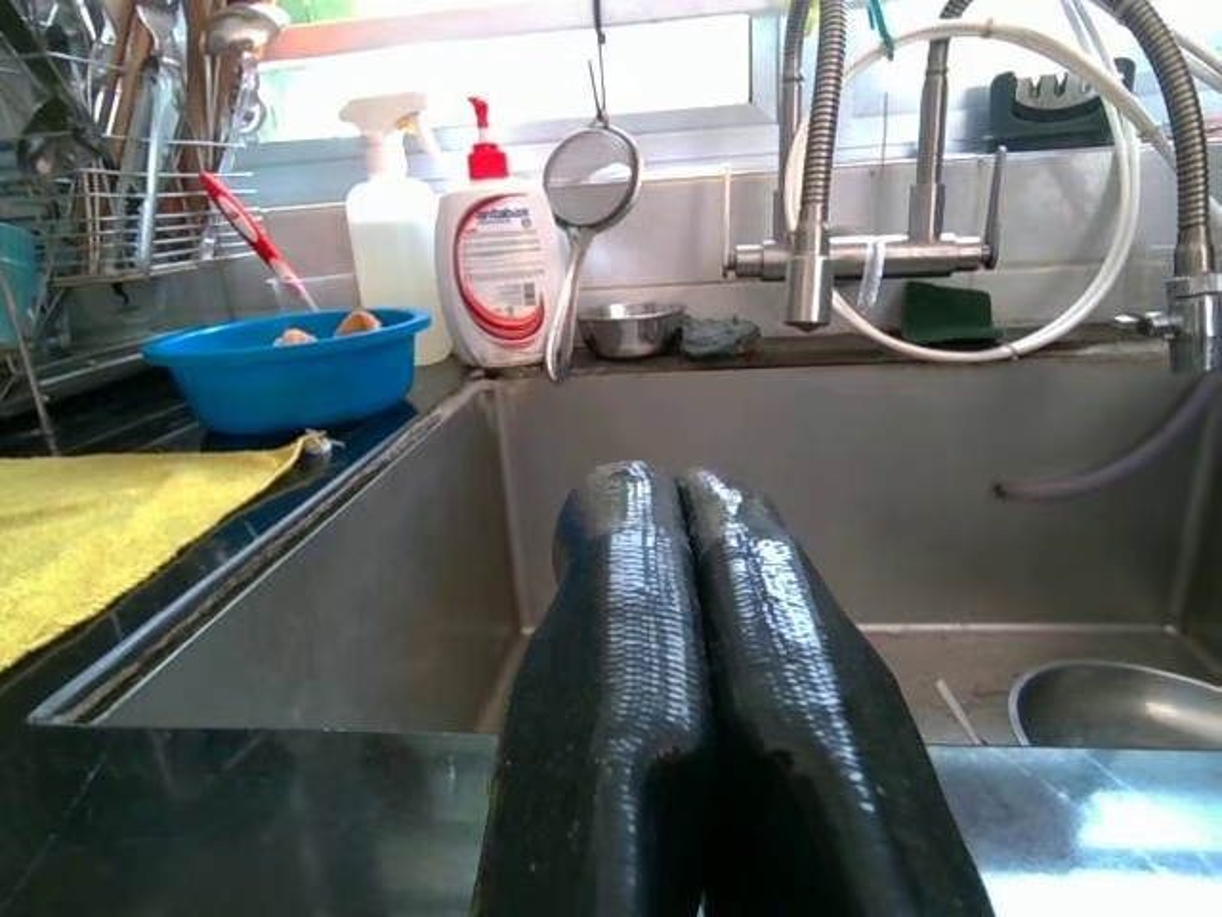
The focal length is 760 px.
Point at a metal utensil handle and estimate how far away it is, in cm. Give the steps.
Location: (558, 348)
Edge pixels: (553, 378), (580, 230)
Size in the image = √((580 − 553)² + (378 − 230)²) = 150 px
Physical size ≈ 11.6 cm
Distance from the camera = focal length × physical size / size in the image = 760 × 11.6 / 150 = 58.8 cm
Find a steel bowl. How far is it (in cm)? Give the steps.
Location: (621, 329)
Edge pixels: (579, 330), (680, 330)
Size in the image = 680 − 579 = 101 px
Physical size ≈ 7.8 cm
Distance from the camera = focal length × physical size / size in the image = 760 × 7.8 / 101 = 58.7 cm
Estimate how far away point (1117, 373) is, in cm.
52.8
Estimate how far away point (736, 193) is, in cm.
58.6
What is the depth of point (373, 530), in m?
0.379
